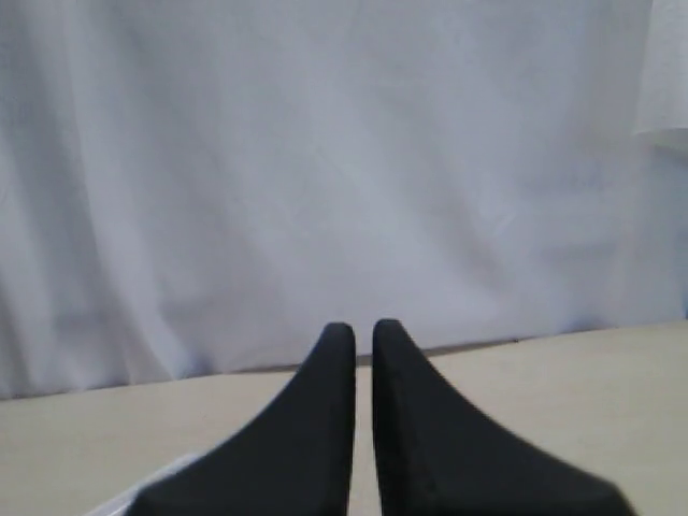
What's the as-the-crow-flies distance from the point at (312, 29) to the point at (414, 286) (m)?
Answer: approx 0.351 m
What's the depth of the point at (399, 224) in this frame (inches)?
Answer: Its depth is about 27.4 in.
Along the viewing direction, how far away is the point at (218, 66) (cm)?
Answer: It's about 66.6 cm away.
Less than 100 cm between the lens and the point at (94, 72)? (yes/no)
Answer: Yes.
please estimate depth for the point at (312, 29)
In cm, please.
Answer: 64.6 cm.
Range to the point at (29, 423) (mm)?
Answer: Around 729 mm.
